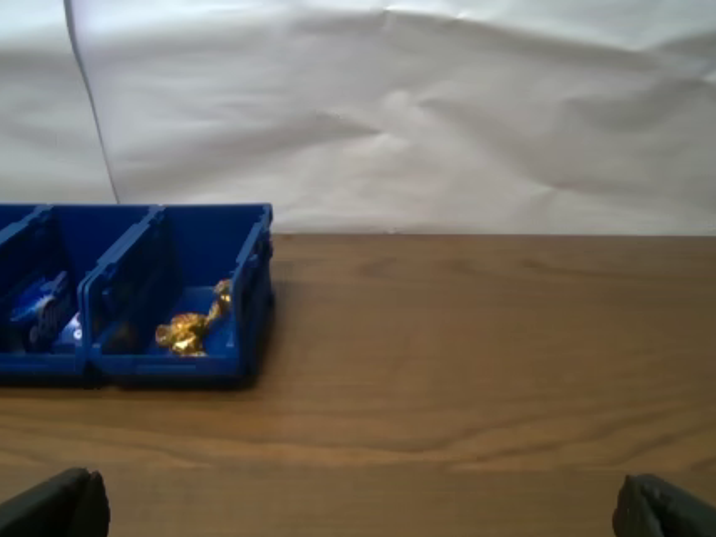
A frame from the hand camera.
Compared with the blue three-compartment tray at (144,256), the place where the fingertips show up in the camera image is lower.
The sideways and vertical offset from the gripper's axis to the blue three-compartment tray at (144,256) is 17.8 cm to the left and 9.3 cm down.
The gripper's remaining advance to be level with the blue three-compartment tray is 31.4 cm.
